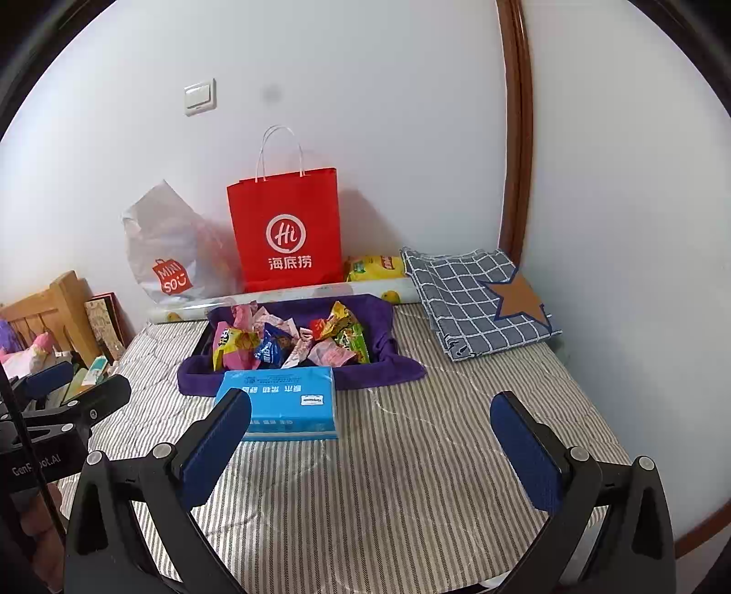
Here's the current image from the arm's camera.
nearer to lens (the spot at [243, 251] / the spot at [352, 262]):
spot at [243, 251]
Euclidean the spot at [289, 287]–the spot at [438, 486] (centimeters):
49
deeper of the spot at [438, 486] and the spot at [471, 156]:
spot at [471, 156]
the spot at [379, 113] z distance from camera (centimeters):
54
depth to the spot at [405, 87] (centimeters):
50
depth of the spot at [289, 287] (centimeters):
61
